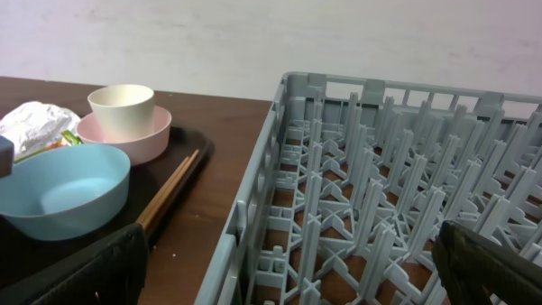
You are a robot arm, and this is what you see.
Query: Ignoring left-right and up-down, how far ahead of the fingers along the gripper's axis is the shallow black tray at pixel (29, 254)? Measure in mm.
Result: approximately 123 millimeters
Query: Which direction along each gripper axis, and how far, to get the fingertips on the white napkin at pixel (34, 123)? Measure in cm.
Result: 33.3 centimeters to the left, 6.5 centimeters down and 28.3 centimeters forward
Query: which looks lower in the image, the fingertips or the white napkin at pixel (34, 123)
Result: the fingertips
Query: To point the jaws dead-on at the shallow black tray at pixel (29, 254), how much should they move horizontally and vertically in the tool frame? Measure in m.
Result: 0.234 meters to the left and 0.132 meters down
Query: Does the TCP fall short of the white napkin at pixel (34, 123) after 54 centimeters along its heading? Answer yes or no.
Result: no
